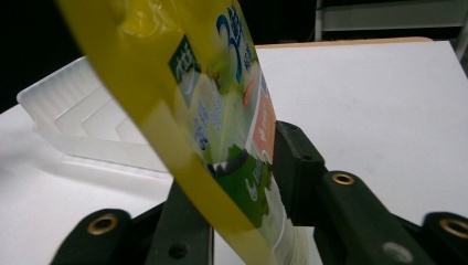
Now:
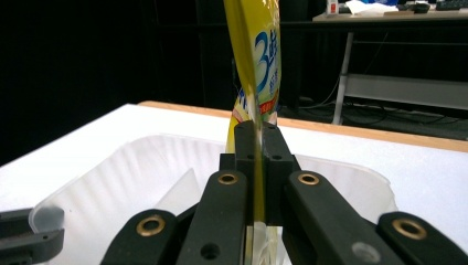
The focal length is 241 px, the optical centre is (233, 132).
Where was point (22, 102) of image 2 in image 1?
[18, 74]
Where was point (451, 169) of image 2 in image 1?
[324, 57]
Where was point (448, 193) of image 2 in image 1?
[310, 71]
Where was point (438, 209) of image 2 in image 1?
[297, 80]
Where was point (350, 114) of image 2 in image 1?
hidden
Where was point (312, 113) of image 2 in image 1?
hidden
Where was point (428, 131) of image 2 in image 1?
hidden
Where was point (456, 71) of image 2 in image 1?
out of view
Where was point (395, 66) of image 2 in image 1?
out of view
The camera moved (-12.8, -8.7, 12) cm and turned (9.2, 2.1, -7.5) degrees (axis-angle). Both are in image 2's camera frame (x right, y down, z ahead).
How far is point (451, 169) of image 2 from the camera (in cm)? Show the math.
In image 1: (324, 57)
Lens distortion: small
Corrected for the turn = (324, 57) rotated by (-9.2, -2.1, 7.5) degrees = (317, 110)
Shift in x = 317 - 451 = -134 px
Pixels from centre = 317 - 233 = 84 px
Depth = (focal length × move right - pixels from centre × move ahead) / shift = (241 × (-12.8) - 84 × 12) / (-134) = (-3084.8 - 1008) / (-134) = -4092.8 / (-134) = 30.5 cm
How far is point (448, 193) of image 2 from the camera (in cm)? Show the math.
In image 1: (310, 71)
Lens distortion: small
Corrected for the turn = (310, 71) rotated by (-9.2, -2.1, 7.5) degrees = (303, 121)
Shift in x = 303 - 448 = -145 px
Pixels from centre = 303 - 233 = 70 px
Depth = (focal length × move right - pixels from centre × move ahead) / shift = (241 × (-12.8) - 70 × 12) / (-145) = (-3084.8 - 840) / (-145) = -3924.8 / (-145) = 27.1 cm
